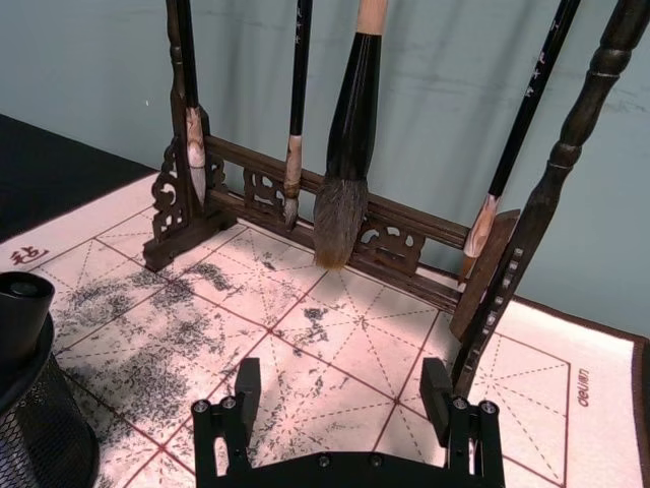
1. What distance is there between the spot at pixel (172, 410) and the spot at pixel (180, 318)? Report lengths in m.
They're about 0.074 m apart.
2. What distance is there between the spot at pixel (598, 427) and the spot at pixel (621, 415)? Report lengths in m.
They're about 0.023 m apart.
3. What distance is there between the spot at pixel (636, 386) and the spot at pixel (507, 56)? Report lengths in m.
They're about 0.249 m apart.
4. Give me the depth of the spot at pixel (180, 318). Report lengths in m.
That's 0.292 m.
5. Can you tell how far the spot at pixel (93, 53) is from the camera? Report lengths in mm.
The camera is 448 mm from the spot at pixel (93, 53).
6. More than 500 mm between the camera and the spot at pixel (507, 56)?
no
